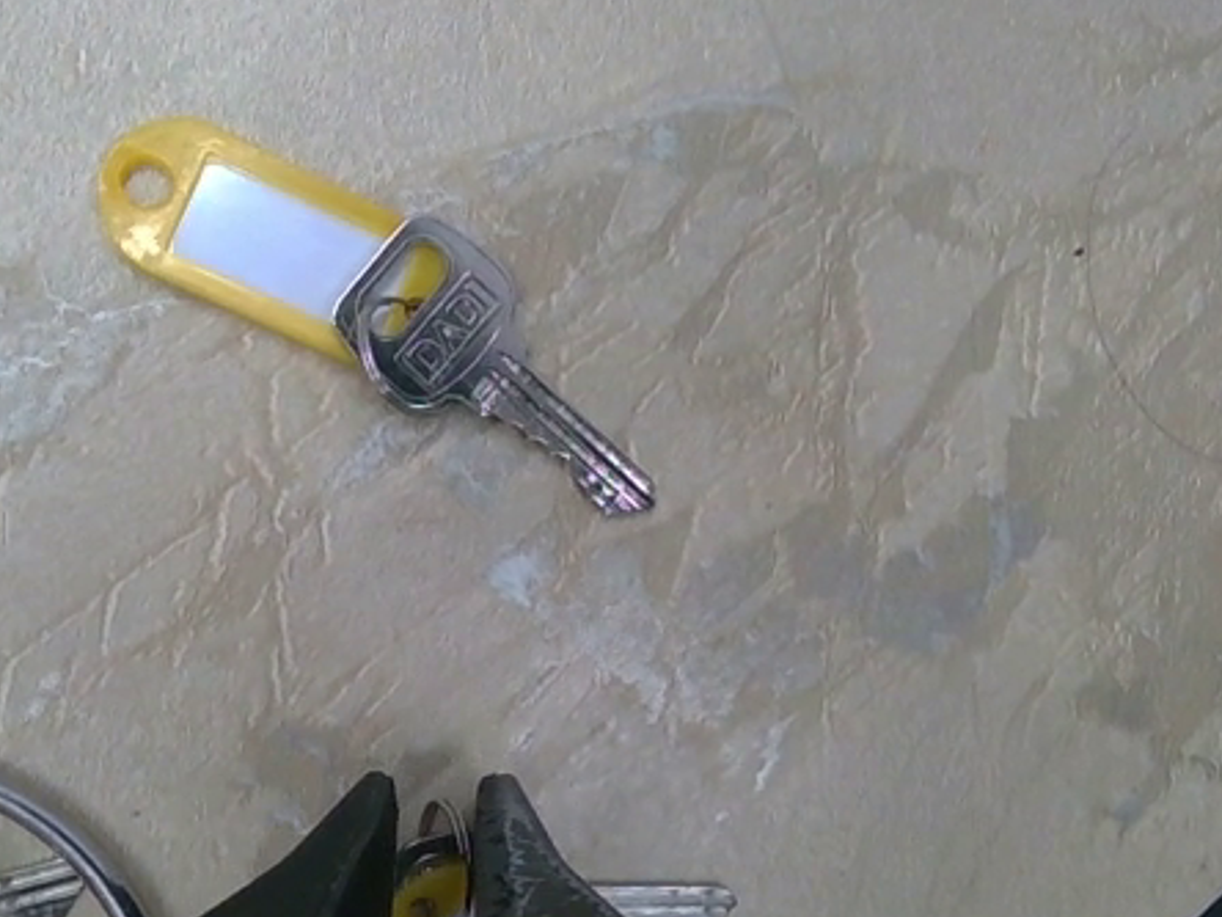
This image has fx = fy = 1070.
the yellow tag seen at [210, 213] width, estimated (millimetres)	22
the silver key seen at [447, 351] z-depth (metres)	0.148
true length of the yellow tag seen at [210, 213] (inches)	1.4
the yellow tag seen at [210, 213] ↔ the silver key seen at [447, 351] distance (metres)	0.036
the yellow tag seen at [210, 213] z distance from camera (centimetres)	14.3
